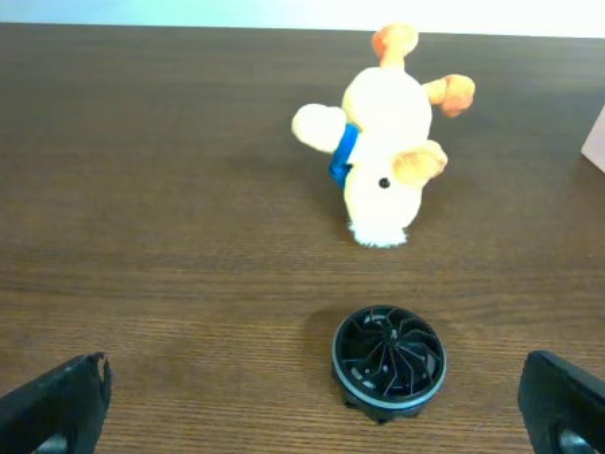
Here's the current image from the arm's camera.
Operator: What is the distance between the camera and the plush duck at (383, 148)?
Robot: 268mm.
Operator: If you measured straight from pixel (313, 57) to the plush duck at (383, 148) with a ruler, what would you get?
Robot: 261mm.
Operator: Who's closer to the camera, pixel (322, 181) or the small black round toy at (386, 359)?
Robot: The small black round toy at (386, 359).
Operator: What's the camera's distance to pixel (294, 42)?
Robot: 516mm.
